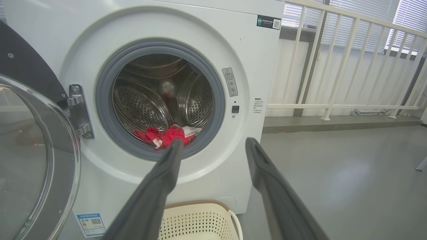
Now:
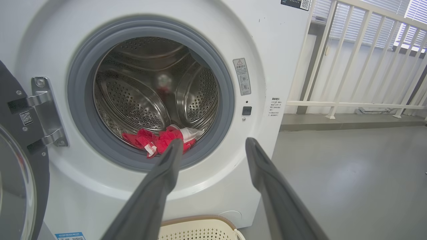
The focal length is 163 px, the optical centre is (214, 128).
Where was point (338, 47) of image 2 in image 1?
[328, 52]
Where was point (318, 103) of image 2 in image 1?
[312, 105]
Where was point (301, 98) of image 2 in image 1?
[296, 101]
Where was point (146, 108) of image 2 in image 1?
[152, 112]
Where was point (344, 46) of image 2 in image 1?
[336, 51]
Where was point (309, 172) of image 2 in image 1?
[302, 169]
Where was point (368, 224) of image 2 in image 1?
[355, 213]
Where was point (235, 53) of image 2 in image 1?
[224, 64]
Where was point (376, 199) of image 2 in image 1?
[365, 191]
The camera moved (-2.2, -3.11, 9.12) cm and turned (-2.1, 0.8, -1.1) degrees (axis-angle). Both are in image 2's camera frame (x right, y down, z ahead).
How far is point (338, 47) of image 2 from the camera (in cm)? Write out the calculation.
In image 1: (328, 52)
Lens distortion: too large to triangulate
Depth ~ 145.8 cm
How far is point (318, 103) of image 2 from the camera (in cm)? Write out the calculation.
In image 1: (312, 105)
Lens distortion: small
With the camera's turn undone = (312, 105) rotated by (2.1, -0.8, 1.1) degrees = (310, 101)
Disparity in x = 310 - 318 = -8 px, too small to triangulate
Depth ~ 162.3 cm
